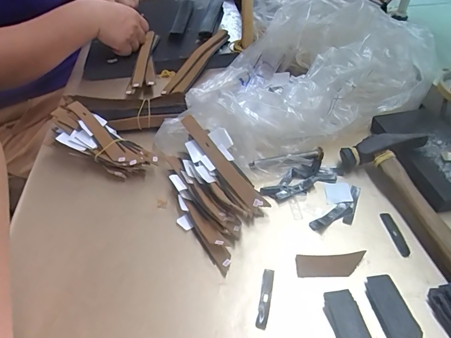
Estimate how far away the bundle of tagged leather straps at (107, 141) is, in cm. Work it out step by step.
Opposite edges: (52, 111), (142, 171)
True size ≈ 13.7 cm
Size in the image = √((142 − 52)² + (171 − 111)²) = 108 px
Focal length ≈ 350 px
Depth = focal length × true size / size in the image = 350 × 13.7 / 108 = 44.4 cm
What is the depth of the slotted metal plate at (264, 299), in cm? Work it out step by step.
Opposite edges: (269, 269), (260, 329)
True size ≈ 5.5 cm
Size in the image = √((269 − 260)² + (329 − 269)²) = 61 px
Depth = focal length × true size / size in the image = 350 × 5.5 / 61 = 31.6 cm
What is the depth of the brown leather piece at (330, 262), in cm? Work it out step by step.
Opposite edges: (295, 262), (363, 257)
True size ≈ 6.6 cm
Size in the image = √((363 − 295)² + (262 − 257)²) = 68 px
Depth = focal length × true size / size in the image = 350 × 6.6 / 68 = 34.0 cm
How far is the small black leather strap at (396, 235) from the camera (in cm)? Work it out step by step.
Opposite edges: (384, 213), (407, 256)
True size ≈ 5.2 cm
Size in the image = √((407 − 384)² + (256 − 213)²) = 49 px
Depth = focal length × true size / size in the image = 350 × 5.2 / 49 = 37.1 cm
